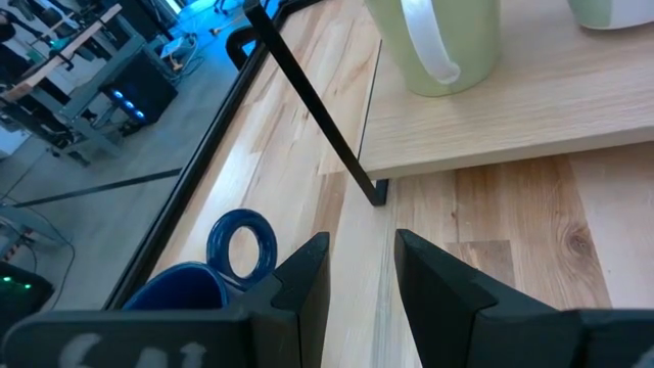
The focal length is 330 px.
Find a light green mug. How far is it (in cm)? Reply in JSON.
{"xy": [448, 60], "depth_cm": 19.9}
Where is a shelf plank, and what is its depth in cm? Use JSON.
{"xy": [562, 100], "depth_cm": 21.0}
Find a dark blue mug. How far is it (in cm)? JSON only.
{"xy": [198, 285], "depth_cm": 21.4}
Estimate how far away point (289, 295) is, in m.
0.064
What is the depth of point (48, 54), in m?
2.746
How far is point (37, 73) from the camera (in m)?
2.564
